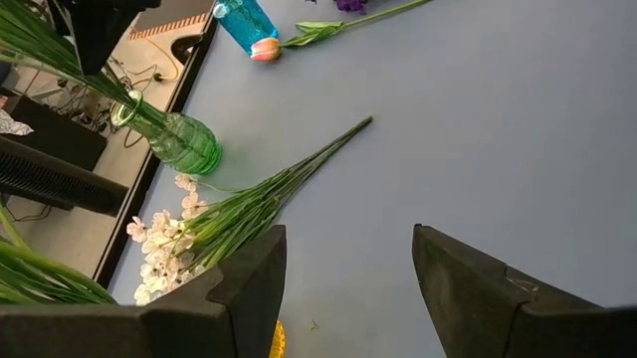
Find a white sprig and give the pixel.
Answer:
(224,221)

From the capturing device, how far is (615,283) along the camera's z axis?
0.219 meters

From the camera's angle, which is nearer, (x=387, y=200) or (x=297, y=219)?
(x=387, y=200)

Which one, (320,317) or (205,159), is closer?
(320,317)

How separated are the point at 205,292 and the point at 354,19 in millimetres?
464

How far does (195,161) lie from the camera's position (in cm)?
42.9

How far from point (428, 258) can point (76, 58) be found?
1.173 ft

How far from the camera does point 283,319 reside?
1.052 ft

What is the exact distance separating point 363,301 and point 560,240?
16.5 cm

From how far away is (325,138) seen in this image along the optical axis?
1.272 feet

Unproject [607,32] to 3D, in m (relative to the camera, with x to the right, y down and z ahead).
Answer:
(0.257, -0.134, 0.287)

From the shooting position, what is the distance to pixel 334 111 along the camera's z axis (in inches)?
15.69

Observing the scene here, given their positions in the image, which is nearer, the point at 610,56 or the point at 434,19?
the point at 610,56

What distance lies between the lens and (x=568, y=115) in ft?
0.899

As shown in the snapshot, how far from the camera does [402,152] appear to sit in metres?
0.334

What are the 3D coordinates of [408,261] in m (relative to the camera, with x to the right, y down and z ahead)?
(0.078, 0.071, 0.288)

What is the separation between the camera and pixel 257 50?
1.583ft

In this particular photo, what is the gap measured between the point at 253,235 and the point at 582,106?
342 millimetres
